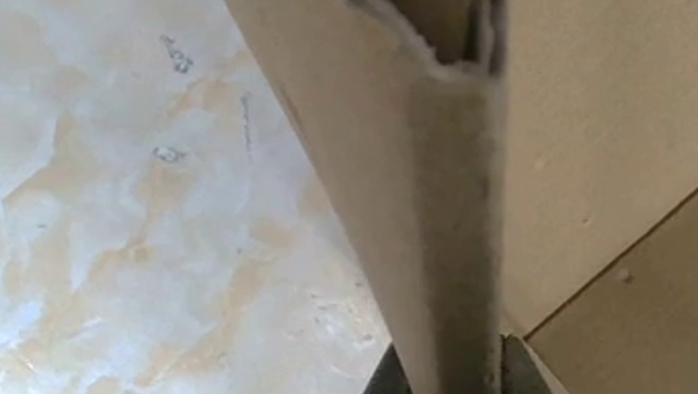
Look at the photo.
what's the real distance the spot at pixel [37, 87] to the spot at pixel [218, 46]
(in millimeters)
About 45 millimeters apart.

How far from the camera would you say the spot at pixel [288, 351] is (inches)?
10.0 inches, roughly.

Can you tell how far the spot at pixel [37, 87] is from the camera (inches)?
About 9.2 inches from the camera.

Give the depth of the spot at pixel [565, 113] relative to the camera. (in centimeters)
About 17.7 centimeters.

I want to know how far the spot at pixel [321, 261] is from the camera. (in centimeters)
Roughly 24.9 centimeters from the viewpoint.

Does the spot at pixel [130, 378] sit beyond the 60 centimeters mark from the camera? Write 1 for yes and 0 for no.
0

